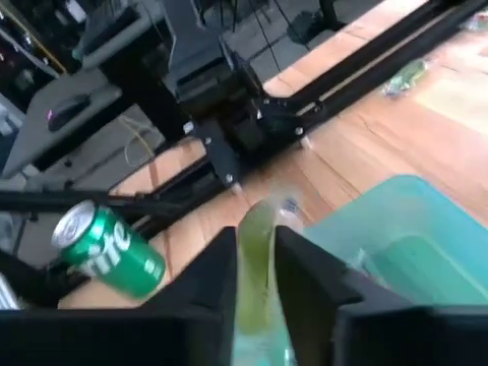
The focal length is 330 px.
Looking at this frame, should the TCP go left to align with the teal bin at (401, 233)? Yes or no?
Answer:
No
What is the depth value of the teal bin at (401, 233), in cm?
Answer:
27.8 centimetres
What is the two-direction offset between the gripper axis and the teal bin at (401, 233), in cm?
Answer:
13.6 centimetres to the right; 8.2 centimetres down
